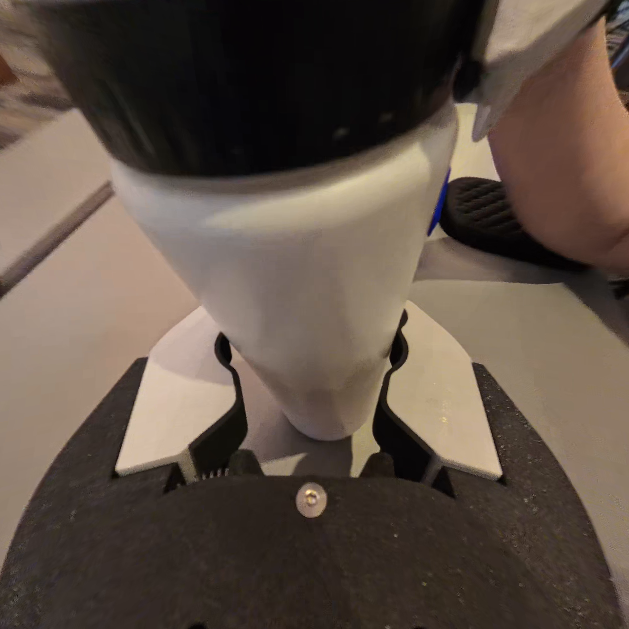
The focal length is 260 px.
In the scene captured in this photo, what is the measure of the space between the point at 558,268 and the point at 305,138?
39.2 cm

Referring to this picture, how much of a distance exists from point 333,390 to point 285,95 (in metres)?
0.082

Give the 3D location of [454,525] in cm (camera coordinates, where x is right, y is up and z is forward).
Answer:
(2.5, -3.7, 4.6)

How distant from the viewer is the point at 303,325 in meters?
0.061

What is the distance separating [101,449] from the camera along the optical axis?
6.0 centimetres

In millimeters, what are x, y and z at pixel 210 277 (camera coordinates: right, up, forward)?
(-21, 7, 52)

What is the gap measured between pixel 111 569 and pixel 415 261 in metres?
0.080

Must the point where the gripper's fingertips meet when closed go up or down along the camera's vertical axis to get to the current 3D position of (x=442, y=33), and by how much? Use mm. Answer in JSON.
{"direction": "up", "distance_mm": 27}

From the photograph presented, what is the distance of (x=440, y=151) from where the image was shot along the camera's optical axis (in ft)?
0.148

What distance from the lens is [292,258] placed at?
4.5 cm

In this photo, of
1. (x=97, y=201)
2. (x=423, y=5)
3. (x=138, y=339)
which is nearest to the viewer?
(x=423, y=5)

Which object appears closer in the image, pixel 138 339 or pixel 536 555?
pixel 536 555

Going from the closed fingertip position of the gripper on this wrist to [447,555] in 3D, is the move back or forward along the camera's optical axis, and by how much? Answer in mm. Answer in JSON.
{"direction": "back", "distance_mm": 101}

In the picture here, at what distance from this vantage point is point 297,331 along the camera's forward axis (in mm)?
63

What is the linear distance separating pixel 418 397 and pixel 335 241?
0.054 meters

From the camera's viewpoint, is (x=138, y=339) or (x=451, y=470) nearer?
(x=451, y=470)

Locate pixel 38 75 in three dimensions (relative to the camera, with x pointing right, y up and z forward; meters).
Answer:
(-2.081, 1.802, 1.987)

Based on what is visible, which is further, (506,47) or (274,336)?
(274,336)

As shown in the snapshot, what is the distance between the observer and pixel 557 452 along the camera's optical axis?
0.658ft

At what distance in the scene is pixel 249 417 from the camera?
0.650ft

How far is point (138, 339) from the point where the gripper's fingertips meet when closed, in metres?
0.170

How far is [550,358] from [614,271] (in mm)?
121

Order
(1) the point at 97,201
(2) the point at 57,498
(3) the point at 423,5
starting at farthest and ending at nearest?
(1) the point at 97,201, (2) the point at 57,498, (3) the point at 423,5

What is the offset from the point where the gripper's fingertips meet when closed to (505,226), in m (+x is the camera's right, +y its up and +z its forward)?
(0.225, 0.095, 0.164)

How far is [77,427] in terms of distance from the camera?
7.33 inches

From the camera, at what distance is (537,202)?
0.815ft
